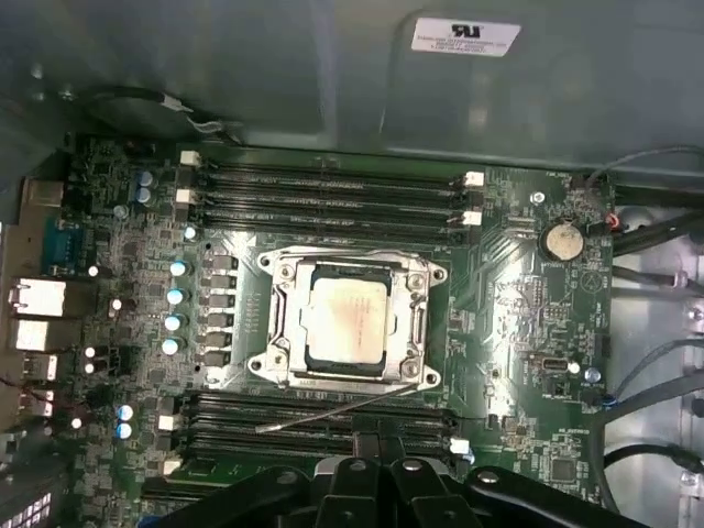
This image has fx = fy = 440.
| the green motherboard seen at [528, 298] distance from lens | 241 millimeters |
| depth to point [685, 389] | 183 millimeters |
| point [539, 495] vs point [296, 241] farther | point [296, 241] |
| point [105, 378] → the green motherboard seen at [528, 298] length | 237 millimeters |
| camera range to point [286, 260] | 240 millimeters |
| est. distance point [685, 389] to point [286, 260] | 195 millimeters |
